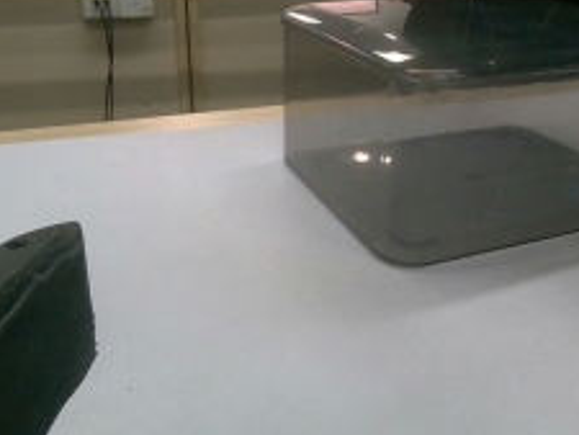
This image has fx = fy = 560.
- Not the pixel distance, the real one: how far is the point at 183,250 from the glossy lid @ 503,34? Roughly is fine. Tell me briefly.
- Close to 204 millimetres.
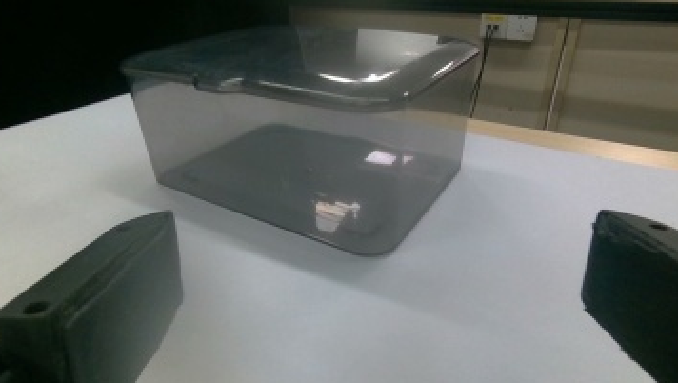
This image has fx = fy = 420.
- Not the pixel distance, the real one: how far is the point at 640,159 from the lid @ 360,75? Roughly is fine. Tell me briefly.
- Close to 350 millimetres.
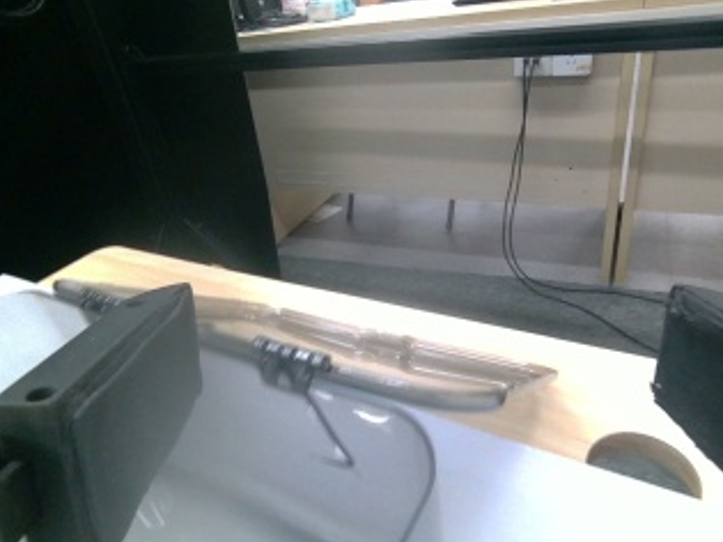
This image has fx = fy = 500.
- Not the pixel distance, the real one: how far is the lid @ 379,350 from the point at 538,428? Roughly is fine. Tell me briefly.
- Close to 118 millimetres.
